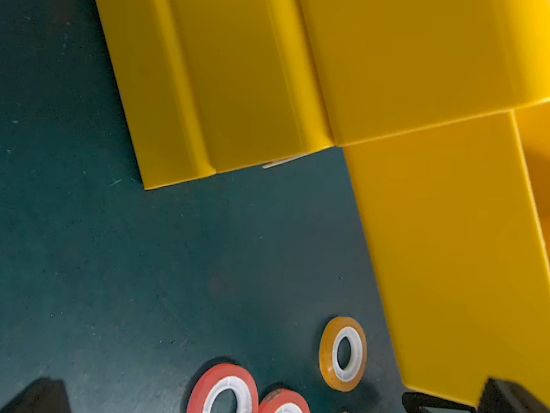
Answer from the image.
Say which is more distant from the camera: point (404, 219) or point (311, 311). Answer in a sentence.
Point (311, 311) is further.
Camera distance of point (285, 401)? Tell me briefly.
12.5 inches.
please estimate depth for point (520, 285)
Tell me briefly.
About 5.0 inches from the camera.
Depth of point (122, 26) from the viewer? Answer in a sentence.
Point (122, 26) sits about 9.0 inches away.
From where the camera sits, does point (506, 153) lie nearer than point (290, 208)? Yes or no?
Yes.
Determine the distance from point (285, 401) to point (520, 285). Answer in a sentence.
They're about 8.9 inches apart.
